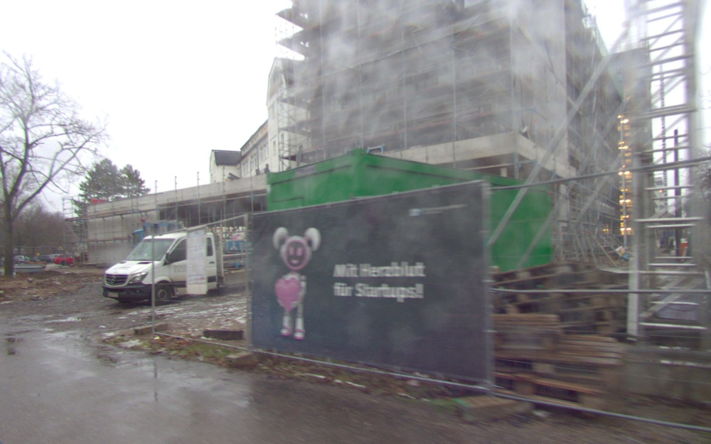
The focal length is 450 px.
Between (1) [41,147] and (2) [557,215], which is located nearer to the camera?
(2) [557,215]

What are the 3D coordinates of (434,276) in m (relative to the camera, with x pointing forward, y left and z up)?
(4.19, -0.75, -0.50)

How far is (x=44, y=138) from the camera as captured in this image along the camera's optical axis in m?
23.6

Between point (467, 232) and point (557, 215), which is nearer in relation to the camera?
point (467, 232)

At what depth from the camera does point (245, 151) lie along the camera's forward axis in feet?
262

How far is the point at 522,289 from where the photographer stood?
147 inches

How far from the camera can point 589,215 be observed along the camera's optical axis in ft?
27.0

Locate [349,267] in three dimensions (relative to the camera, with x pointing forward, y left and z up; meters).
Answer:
(4.98, 0.06, -0.49)

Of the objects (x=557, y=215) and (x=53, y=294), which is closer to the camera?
(x=557, y=215)

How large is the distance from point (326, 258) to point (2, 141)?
2384 centimetres

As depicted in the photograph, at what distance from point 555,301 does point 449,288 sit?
212cm

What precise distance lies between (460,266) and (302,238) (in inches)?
85.1

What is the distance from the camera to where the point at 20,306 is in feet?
46.3

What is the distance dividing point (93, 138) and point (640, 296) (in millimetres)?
26069

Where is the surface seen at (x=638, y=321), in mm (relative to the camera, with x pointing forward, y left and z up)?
(5937, -3824, -1308)

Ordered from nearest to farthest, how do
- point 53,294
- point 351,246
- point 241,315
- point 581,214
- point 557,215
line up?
1. point 351,246
2. point 557,215
3. point 581,214
4. point 241,315
5. point 53,294

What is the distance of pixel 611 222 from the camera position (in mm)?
60185

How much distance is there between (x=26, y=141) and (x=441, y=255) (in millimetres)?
22921

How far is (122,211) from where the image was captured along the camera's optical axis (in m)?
37.9

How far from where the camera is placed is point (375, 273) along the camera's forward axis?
15.1 feet

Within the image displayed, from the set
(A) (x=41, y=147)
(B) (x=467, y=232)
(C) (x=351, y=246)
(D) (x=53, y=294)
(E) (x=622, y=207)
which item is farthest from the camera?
(E) (x=622, y=207)

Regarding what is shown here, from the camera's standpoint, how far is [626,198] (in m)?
65.8

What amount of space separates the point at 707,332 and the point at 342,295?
4.40 metres
